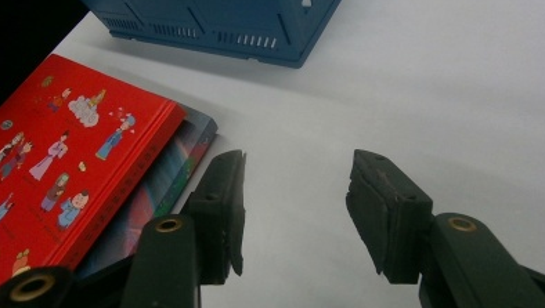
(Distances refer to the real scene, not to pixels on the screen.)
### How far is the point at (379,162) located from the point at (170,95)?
21.0 centimetres.

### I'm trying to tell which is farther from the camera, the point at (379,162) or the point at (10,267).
The point at (10,267).

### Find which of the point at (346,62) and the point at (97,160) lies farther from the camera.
The point at (346,62).

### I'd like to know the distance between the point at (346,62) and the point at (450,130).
8.2 centimetres.

